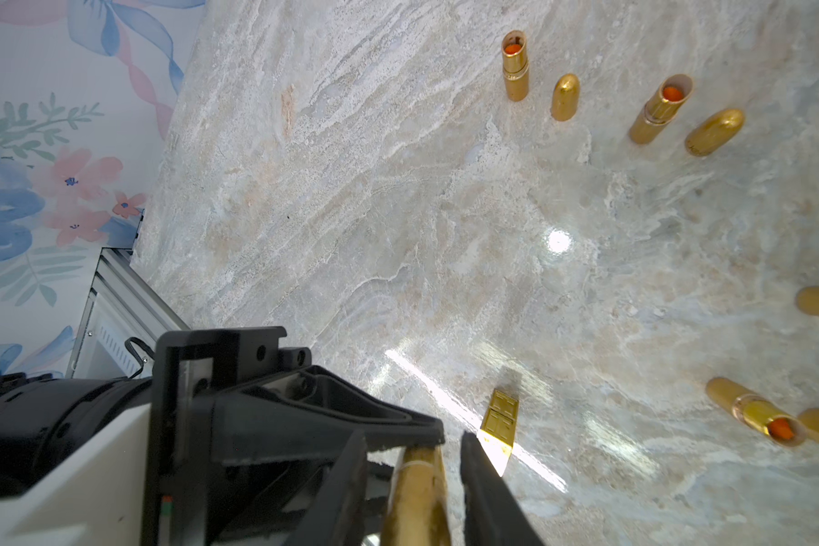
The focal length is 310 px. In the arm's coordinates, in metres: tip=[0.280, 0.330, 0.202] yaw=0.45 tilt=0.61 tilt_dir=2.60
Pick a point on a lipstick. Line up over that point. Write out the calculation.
Lipstick: pixel (416, 506)
Going straight down, the gripper lands at: (419, 447)
Gap right in the picture: about 0.007 m
Gap up in the picture: about -0.004 m
Picture right, in the arm's axes = (cos(yaw), sin(yaw)) = (cos(0.45), sin(0.45)) = (0.900, 0.435)
Picture up, in the arm's axes = (-sin(yaw), cos(yaw)) = (-0.435, 0.900)
Move = gap right * picture right + gap up * picture up = 0.007 * (0.900, 0.435) + (-0.004) * (-0.435, 0.900) = (0.008, -0.001) m
Target = tip + move = (0.280, 0.330) + (0.008, -0.001) = (0.288, 0.329) m
Length of the move = sqrt(0.008^2 + (-0.001)^2) = 0.008 m
Lined up to begin with (within 0.02 m)? 0.008 < 0.02, so yes
